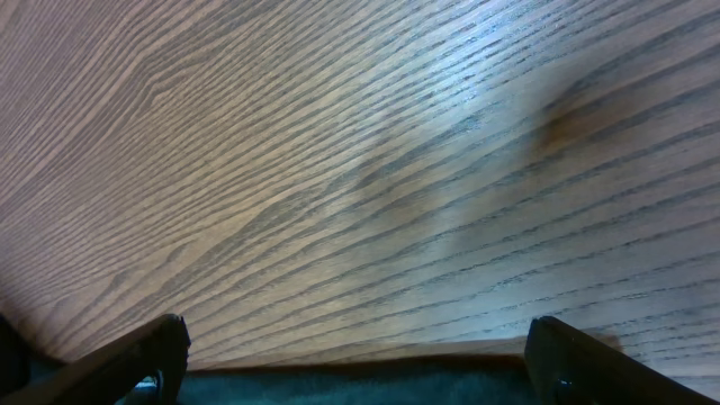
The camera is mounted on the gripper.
Check whether the distance from the camera to point 516,149 exceeds 0.18 m. (Y/N) Answer: N
Say how far point 232,339 is from point 599,205. Answer: 0.217 m
What's the range from the camera to point 34,225? Answer: 0.294 m
For this photo, is point 599,205 or point 232,339 closer to the camera? Answer: point 599,205
Identify whichever of point 466,182 and point 230,273 lies farther from the camera. Answer: point 230,273
Point 91,180: more than 0.4 m from the lens or not? (Y/N) Answer: N
Tell me the distance between point 34,225 and point 516,149. Answer: 0.361 m
